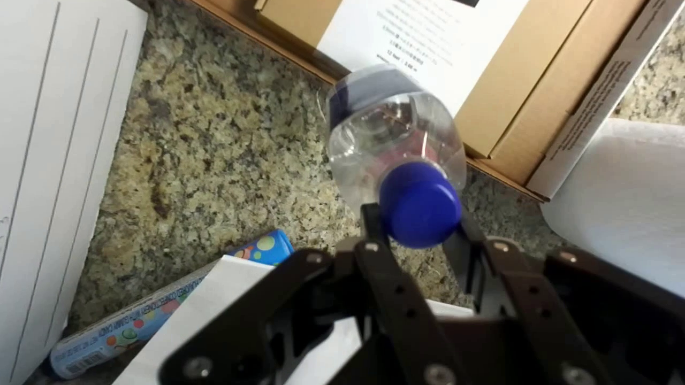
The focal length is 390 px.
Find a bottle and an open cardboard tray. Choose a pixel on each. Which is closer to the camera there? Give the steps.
Bottle: at (387, 125), depth ≈ 18.7 cm
Open cardboard tray: at (549, 117), depth ≈ 36.9 cm
Compare the depths: 18.7 < 36.9
Closer to the camera: bottle
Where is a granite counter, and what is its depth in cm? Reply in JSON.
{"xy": [177, 160], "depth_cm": 33.8}
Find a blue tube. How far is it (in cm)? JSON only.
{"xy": [134, 332], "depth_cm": 33.4}
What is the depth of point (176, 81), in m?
0.32
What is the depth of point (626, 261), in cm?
30.9
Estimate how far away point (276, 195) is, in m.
0.36
